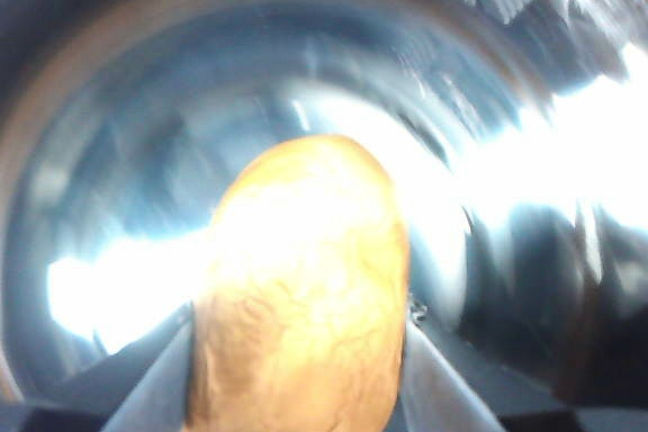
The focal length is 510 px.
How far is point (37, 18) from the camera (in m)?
0.149
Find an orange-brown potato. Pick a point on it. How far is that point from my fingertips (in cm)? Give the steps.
Where the fingertips would meet: pixel (296, 311), depth ≈ 13.4 cm
Orange-brown potato: pixel (302, 304), depth ≈ 10.1 cm
Forward = object depth - fingertip depth = 10.1 - 13.4 = -3.3 cm
Right of the fingertips ≈ 0.1 cm
Down from the fingertips ≈ -0.8 cm
Distance = sqrt(forward^2 + right^2 + down^2) = sqrt((-3.3)^2 + 0.1^2 + (-0.8)^2) = 3.4 cm
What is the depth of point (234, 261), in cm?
10.5
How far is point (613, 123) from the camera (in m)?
0.130
